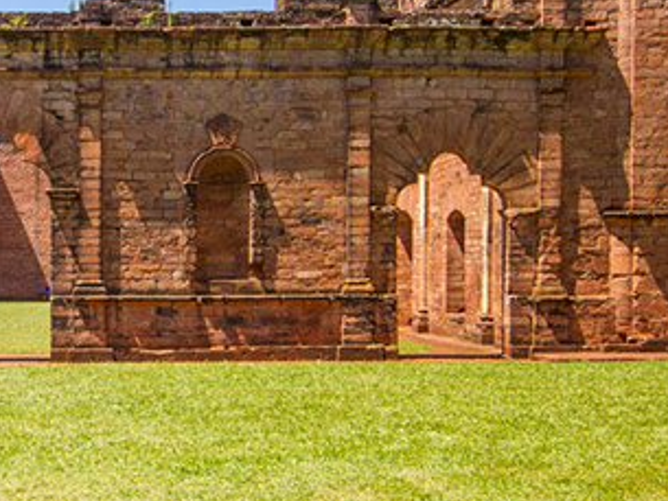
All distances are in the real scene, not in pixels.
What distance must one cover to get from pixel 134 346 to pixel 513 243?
6.54m

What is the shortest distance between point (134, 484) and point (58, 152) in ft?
33.2

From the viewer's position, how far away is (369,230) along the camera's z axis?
18.1m

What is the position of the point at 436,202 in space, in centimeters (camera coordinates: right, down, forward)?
(217, -106, 2539)

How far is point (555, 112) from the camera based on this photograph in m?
18.9

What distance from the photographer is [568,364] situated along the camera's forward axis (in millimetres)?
17378

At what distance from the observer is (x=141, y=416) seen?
37.7 feet

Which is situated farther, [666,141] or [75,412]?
[666,141]

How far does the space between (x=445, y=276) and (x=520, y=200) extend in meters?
6.20

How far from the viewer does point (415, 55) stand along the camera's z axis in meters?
18.3

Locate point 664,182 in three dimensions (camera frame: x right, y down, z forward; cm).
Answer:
(530, -109, 1941)

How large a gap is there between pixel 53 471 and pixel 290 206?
9808 mm

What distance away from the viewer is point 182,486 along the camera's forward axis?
8.19 metres

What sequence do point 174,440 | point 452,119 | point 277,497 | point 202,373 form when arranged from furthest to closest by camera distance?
1. point 452,119
2. point 202,373
3. point 174,440
4. point 277,497

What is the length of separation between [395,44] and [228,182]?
3.48m

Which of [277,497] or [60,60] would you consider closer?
[277,497]

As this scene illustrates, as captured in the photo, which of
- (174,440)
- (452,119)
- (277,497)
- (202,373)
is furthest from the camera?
(452,119)

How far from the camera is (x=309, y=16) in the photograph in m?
18.3

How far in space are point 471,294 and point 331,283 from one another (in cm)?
650

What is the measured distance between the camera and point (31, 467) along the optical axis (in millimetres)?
8746

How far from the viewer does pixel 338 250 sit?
18.1 m

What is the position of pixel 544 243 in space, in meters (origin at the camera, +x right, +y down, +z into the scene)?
(3.32, -0.08, 18.82)
